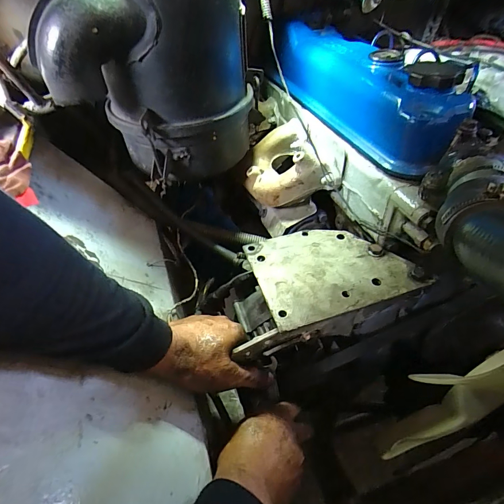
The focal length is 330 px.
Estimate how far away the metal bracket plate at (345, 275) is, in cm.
41.5
